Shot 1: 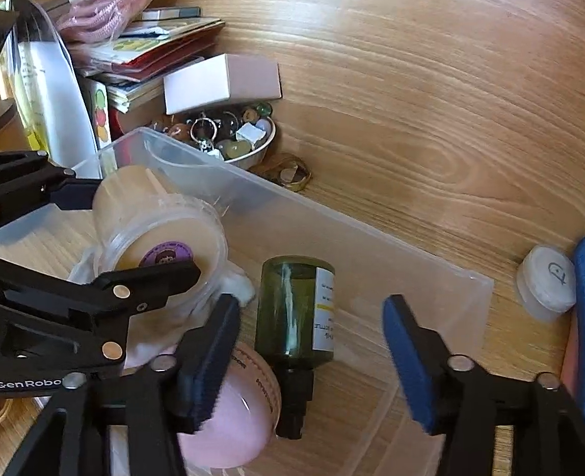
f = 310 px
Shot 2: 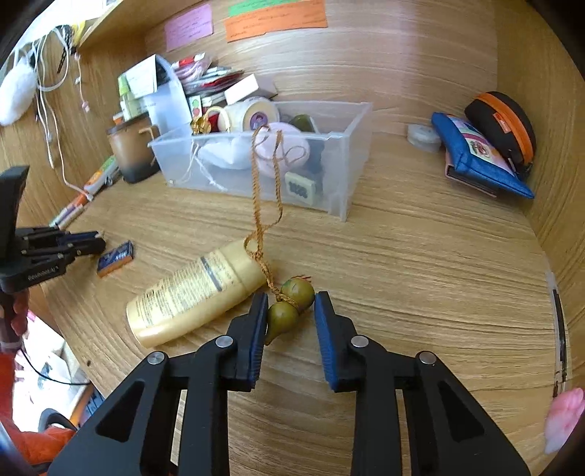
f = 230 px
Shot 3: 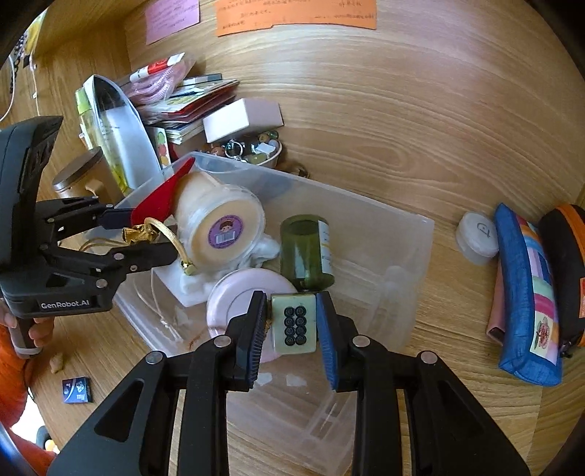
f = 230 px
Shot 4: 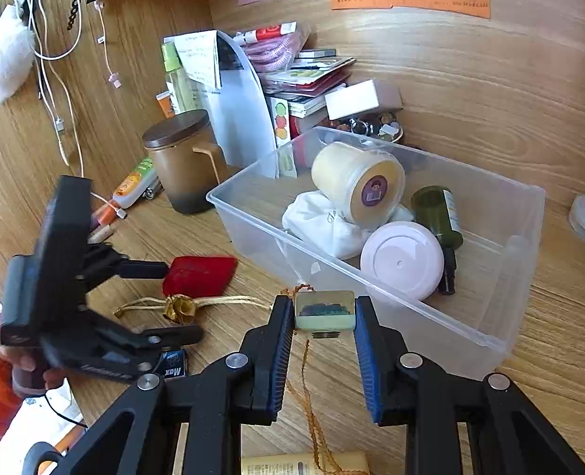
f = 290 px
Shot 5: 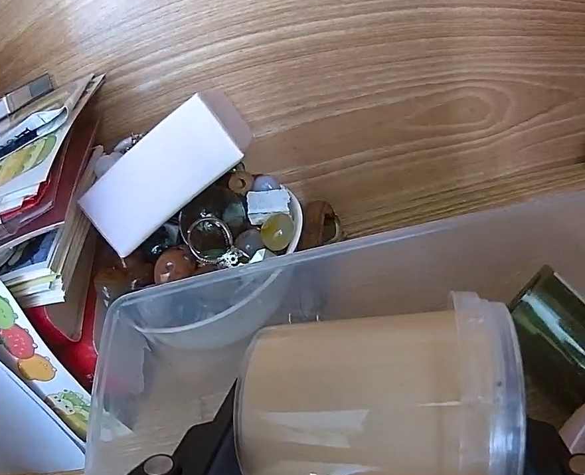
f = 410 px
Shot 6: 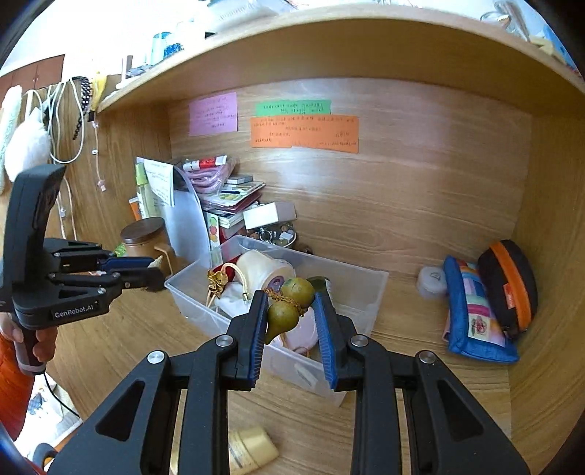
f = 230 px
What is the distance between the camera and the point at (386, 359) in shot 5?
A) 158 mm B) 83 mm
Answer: B) 83 mm
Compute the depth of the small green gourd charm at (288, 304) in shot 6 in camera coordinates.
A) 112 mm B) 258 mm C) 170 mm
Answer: A) 112 mm
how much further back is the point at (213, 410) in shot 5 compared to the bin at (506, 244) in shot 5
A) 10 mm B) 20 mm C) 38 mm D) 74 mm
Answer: C) 38 mm
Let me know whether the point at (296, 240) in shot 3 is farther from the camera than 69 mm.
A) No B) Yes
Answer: B) Yes
